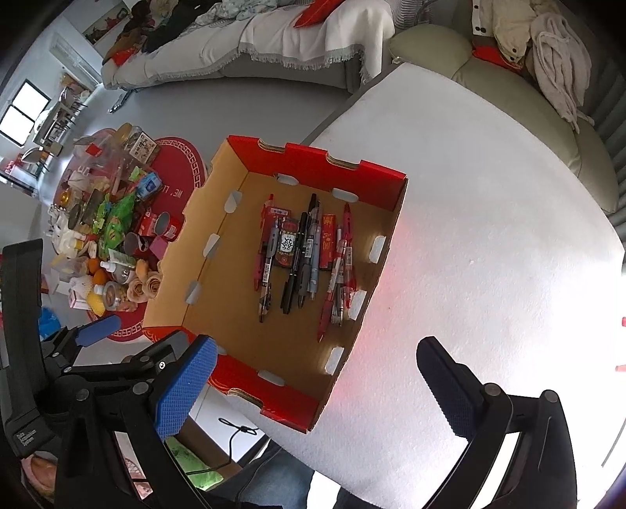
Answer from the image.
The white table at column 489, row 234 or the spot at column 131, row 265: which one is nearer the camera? the white table at column 489, row 234
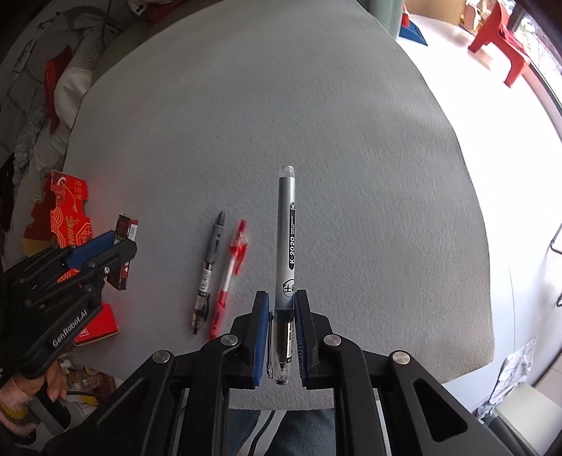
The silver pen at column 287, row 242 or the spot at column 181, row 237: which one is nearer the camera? the silver pen at column 287, row 242
